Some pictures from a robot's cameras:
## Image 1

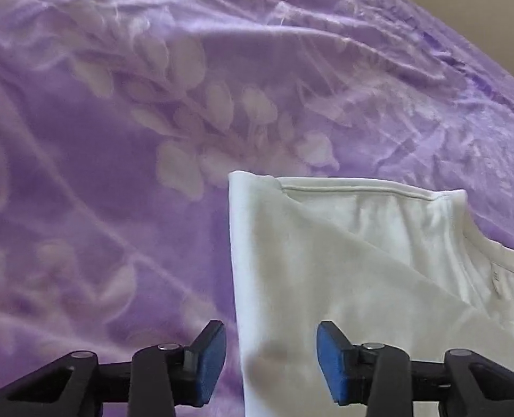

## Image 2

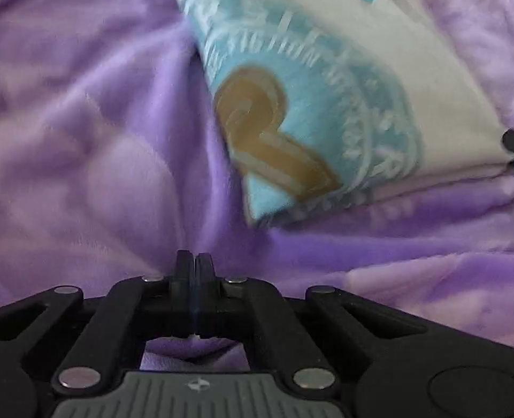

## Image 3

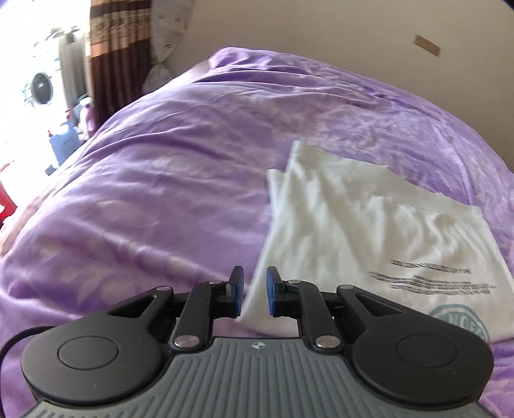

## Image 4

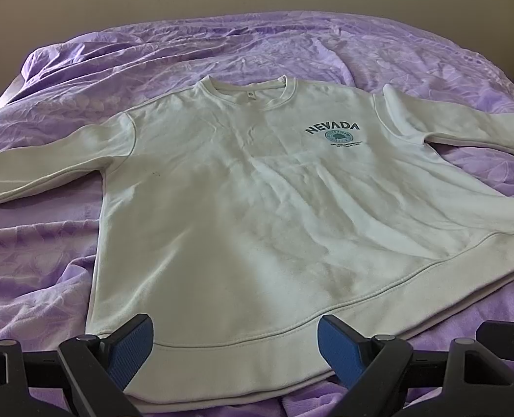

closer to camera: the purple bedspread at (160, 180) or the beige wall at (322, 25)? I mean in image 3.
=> the purple bedspread
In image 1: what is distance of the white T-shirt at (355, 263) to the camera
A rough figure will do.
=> 230 millimeters
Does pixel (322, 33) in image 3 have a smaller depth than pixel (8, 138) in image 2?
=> no
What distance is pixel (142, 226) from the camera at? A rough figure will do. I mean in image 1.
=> 195 millimeters
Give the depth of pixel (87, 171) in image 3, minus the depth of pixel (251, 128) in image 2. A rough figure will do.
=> 80 millimeters
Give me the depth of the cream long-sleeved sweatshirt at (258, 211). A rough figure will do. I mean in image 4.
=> 389 millimeters
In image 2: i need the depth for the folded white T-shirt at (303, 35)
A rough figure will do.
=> 196 millimeters
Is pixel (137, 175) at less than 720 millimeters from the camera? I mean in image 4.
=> yes
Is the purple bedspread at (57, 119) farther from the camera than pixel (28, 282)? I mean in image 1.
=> yes
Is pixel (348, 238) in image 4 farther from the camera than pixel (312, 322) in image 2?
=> yes
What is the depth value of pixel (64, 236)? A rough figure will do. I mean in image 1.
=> 168 millimeters
